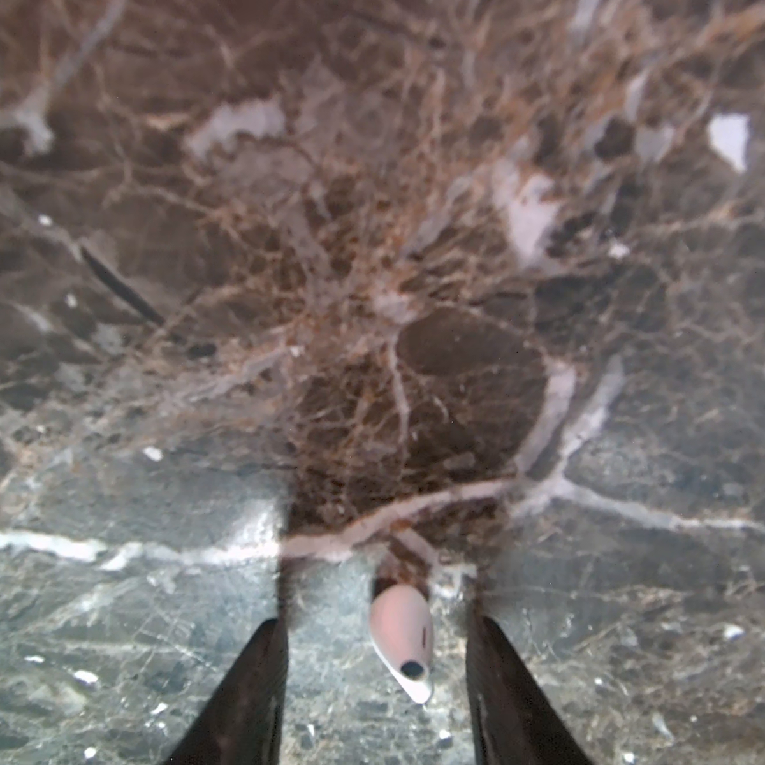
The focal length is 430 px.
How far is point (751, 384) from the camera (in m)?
0.078
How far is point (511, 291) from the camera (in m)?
0.073
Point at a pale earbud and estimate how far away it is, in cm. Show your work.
Location: (401, 625)
Opposite edges: (373, 643), (433, 643)
Apparent span = 433 - 373 = 60 px
True span ≈ 1.2 cm
Distance from the camera = focal length × true span / apparent span = 430 × 1.2 / 60 = 8.6 cm
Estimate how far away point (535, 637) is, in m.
0.100
